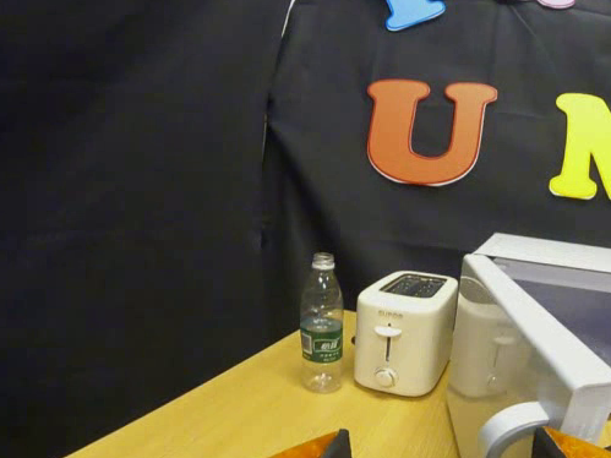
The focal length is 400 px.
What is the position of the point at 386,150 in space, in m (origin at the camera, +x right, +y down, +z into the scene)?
(0.179, -0.211, 0.887)

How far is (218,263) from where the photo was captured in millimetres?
920

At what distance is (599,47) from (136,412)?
1.487 metres

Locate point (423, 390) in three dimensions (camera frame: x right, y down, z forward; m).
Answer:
(0.152, 0.257, 0.487)

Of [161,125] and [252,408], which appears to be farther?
[161,125]

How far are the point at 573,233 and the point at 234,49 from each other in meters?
0.942

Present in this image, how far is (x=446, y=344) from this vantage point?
0.516m

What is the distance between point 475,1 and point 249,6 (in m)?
0.580

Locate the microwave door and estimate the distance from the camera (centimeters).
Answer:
(532, 370), 16.2 centimeters

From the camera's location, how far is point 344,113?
925 millimetres

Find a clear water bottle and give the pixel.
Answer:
(322, 323)

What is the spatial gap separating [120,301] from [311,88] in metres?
0.717

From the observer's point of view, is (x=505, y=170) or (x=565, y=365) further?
(x=505, y=170)

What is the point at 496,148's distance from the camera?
2.557 feet

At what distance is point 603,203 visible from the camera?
0.665 meters

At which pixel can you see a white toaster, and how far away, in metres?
(404, 333), 0.484 metres

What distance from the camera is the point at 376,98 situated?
894mm

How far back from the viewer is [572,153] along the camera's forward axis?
700 mm

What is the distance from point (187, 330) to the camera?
87.8 centimetres

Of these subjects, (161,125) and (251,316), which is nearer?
(161,125)
